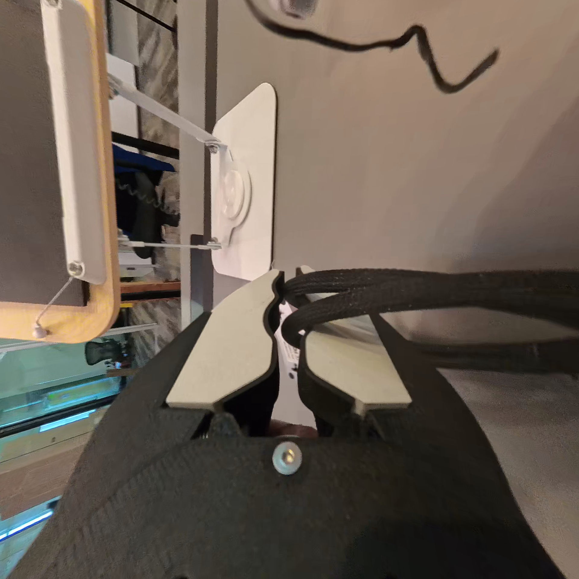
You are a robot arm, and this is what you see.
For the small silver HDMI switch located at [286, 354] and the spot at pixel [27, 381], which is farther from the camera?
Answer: spot at pixel [27, 381]
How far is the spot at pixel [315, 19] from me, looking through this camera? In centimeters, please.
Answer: 21.6
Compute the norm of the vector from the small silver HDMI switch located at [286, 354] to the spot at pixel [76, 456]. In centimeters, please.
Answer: 382.9
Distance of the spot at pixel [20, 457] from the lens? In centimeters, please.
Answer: 252.2
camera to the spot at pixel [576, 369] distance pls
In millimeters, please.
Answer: 114
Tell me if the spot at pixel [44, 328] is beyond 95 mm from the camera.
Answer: Yep.
